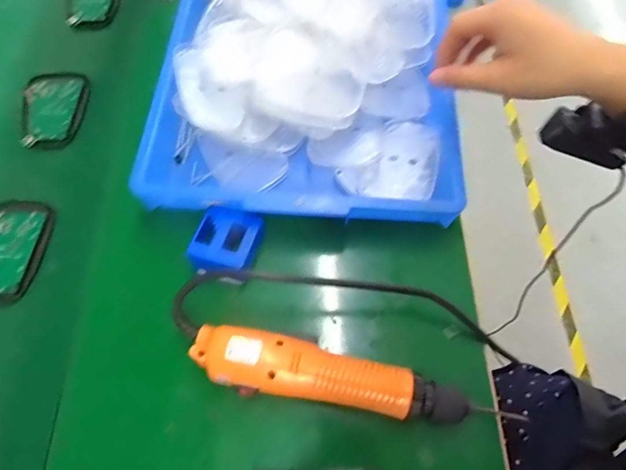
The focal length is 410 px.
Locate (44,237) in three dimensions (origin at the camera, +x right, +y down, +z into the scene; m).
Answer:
(-0.252, 0.002, 0.384)

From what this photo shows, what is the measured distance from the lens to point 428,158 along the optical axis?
38.3 centimetres

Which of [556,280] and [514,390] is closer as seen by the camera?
[514,390]

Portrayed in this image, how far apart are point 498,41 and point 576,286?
1.081 meters

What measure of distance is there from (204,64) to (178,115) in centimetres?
5.6

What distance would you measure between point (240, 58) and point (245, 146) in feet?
0.285

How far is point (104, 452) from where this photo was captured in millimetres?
373

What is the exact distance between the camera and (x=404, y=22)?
43.7cm

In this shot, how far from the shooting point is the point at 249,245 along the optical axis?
0.341m

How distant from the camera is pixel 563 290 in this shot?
1159 millimetres

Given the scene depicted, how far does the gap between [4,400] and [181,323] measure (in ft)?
0.953

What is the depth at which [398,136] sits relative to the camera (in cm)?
40.2

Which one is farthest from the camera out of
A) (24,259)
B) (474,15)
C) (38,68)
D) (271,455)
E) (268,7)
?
(38,68)

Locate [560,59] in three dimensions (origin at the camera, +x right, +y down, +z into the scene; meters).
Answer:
(0.163, -0.115, 0.267)

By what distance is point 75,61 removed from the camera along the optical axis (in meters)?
0.518

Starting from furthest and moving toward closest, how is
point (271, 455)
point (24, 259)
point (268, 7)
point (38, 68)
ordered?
point (38, 68) > point (271, 455) > point (268, 7) > point (24, 259)

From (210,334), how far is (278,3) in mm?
332

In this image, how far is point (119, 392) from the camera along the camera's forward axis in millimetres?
414

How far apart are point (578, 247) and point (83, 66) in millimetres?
1193

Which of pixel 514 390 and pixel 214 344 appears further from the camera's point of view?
pixel 514 390

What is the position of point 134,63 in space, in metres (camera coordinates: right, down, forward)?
(-0.239, -0.230, 0.548)

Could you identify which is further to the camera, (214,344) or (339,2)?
(339,2)

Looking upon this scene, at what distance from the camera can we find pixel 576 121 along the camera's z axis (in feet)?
1.125
